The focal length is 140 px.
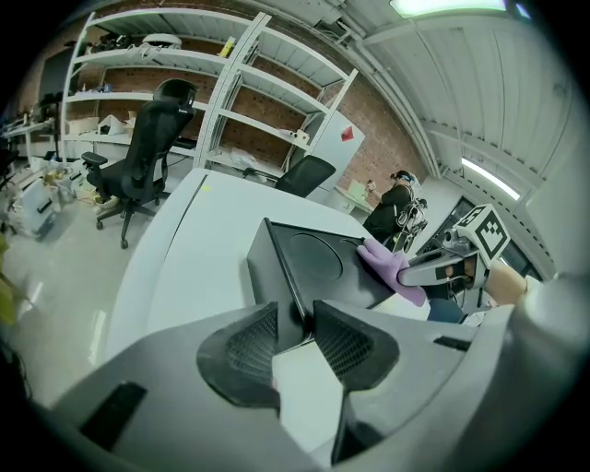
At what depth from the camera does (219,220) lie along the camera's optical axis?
0.839ft

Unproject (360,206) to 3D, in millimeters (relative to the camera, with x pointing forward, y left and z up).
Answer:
(2273, -1115, 484)

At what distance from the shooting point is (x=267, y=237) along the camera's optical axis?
164mm

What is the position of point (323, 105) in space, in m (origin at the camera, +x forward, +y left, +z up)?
(1.043, -0.254, 1.242)

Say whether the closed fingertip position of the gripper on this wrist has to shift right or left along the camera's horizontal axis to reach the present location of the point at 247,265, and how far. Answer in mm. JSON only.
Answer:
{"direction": "left", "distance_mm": 85}

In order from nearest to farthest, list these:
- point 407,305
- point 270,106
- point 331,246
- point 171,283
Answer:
point 171,283 < point 331,246 < point 407,305 < point 270,106

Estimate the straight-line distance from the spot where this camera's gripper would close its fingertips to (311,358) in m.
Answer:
0.114

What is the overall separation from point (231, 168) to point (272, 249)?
1961 mm

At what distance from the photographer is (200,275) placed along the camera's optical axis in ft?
0.525

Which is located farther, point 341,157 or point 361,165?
point 361,165

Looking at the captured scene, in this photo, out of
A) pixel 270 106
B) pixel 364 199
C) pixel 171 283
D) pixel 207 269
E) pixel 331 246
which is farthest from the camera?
pixel 364 199

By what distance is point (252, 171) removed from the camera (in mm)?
1148

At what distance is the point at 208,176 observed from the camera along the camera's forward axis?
0.362 metres

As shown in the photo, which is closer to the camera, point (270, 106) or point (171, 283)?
point (171, 283)

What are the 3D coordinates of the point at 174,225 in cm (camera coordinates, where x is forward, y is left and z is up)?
(19.1, 20.4, 1.6)

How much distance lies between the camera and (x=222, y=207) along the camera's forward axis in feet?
0.954

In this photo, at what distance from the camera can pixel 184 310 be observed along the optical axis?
4.71 inches

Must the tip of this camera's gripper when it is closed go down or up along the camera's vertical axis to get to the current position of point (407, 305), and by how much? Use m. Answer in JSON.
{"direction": "down", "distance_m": 0.171}

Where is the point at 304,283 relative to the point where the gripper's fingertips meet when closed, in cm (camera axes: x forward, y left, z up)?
(3.2, -0.1, 0.2)

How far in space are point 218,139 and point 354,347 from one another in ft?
6.875

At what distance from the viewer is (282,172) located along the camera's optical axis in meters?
1.765

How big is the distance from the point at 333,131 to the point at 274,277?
1.697m

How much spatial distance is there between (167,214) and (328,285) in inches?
11.31

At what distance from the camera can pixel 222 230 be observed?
0.792 ft

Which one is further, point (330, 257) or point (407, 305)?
point (407, 305)

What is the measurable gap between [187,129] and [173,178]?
633mm

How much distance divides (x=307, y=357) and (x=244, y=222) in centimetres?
26.6
